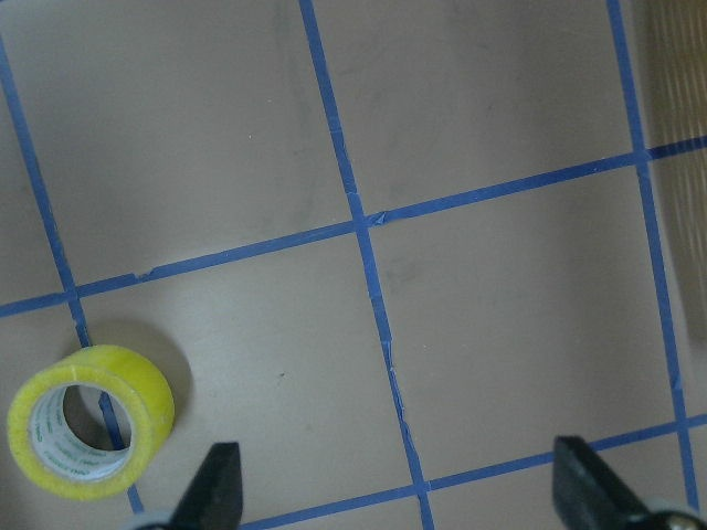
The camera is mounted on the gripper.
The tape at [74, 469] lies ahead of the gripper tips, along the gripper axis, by 23.6 centimetres.
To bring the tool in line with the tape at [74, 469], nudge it left.
